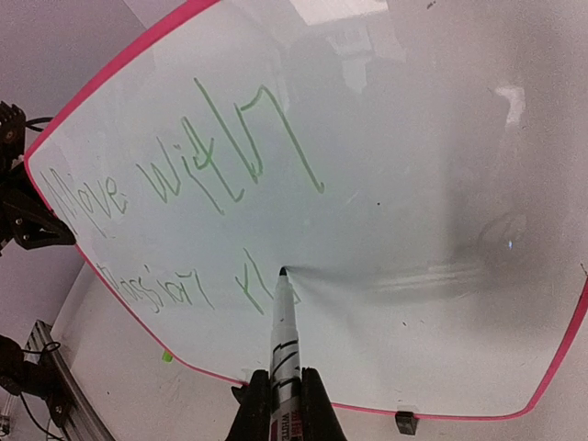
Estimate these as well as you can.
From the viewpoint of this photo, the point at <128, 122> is 12.0 centimeters away.
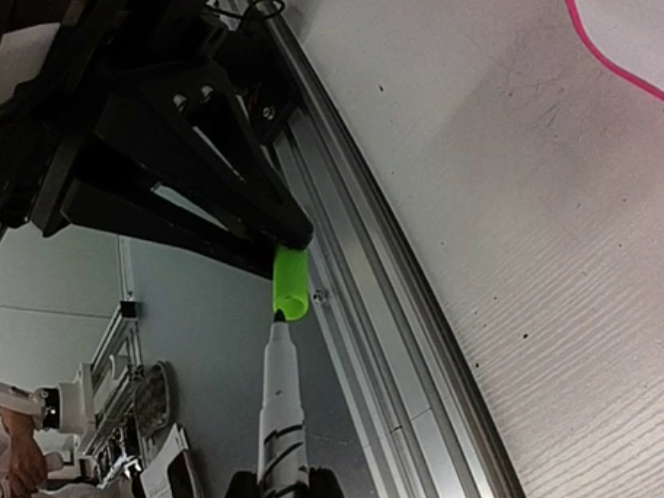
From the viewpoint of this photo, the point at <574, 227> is 25.1 centimeters away.
